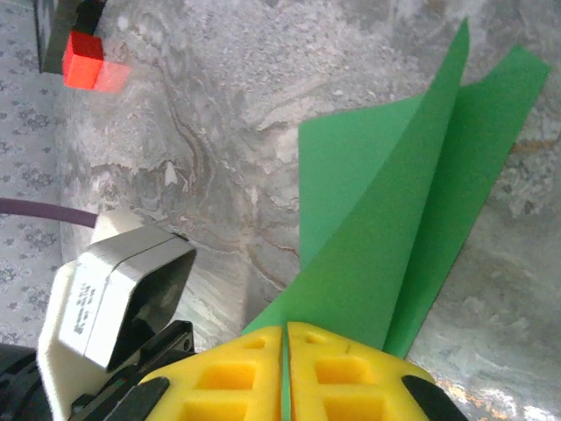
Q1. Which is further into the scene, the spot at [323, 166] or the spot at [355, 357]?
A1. Comparing the spot at [323, 166] with the spot at [355, 357], the object at greater depth is the spot at [323, 166].

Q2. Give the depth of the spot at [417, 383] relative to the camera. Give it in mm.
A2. The range from the camera to the spot at [417, 383] is 61 mm.

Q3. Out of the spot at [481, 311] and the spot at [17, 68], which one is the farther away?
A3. Comparing how far the spot at [481, 311] and the spot at [17, 68] are from the camera, the farther is the spot at [17, 68].

